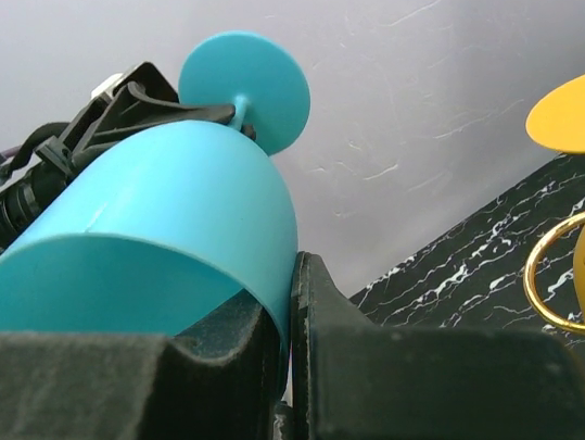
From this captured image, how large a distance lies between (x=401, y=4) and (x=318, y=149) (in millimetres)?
228

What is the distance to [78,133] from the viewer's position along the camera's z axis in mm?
247

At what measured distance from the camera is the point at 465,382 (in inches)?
1.22

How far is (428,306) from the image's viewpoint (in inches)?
23.77

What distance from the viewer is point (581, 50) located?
64.9 cm

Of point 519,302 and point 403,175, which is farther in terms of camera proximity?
point 403,175

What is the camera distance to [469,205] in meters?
0.705

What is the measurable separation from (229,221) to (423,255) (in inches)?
24.47

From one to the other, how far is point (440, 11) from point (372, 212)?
312mm

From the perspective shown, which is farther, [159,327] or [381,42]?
[381,42]

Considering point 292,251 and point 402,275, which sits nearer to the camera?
point 292,251

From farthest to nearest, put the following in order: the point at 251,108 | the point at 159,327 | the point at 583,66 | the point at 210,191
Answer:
the point at 583,66
the point at 251,108
the point at 159,327
the point at 210,191

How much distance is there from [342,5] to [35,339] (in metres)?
0.608

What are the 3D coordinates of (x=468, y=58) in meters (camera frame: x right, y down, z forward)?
(0.263, -0.242, 0.620)

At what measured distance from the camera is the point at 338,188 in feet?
2.186

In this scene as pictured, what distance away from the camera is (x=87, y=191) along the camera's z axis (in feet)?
0.377

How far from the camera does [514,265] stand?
0.572m

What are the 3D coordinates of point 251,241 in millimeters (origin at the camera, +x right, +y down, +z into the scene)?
(-11, 6, 115)

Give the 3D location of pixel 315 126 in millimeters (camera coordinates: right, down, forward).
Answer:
(34, -136, 620)

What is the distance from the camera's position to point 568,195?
2.013ft

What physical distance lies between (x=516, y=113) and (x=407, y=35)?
0.234 meters

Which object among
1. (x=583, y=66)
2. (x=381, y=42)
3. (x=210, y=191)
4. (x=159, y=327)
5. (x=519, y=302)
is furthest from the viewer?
(x=583, y=66)

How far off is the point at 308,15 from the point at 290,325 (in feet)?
1.759
